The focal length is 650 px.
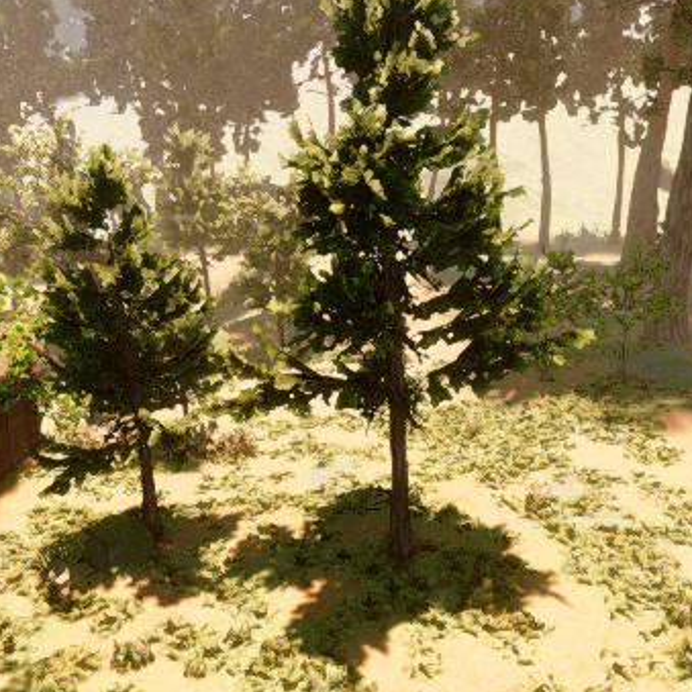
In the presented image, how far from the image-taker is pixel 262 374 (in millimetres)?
13456

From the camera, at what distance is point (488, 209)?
1251 centimetres

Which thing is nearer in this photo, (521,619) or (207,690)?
(207,690)

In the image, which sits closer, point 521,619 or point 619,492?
point 521,619

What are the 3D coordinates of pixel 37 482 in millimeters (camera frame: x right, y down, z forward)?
(-9467, 4201, 19458)

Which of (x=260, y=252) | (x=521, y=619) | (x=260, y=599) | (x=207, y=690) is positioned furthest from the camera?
(x=260, y=252)

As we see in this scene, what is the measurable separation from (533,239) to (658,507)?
4984 cm

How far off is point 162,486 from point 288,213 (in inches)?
767

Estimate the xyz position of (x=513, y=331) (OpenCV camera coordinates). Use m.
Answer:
(3.03, -0.25, 12.16)

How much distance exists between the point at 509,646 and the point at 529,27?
40.3 meters

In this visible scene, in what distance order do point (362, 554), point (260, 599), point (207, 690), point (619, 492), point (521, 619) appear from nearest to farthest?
1. point (207, 690)
2. point (521, 619)
3. point (260, 599)
4. point (362, 554)
5. point (619, 492)

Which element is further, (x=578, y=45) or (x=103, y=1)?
(x=103, y=1)

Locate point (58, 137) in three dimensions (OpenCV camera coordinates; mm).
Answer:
(-15894, -11430, 35190)

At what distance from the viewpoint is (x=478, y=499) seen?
16635 mm

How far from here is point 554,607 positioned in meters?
12.5

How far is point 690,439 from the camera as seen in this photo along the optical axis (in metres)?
20.7

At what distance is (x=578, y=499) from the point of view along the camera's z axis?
16508mm

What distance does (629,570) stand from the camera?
529 inches

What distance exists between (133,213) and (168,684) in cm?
970

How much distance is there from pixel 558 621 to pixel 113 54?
69.8 meters

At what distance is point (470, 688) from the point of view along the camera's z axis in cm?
1072

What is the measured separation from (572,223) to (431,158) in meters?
61.1

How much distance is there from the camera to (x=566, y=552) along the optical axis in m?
14.1
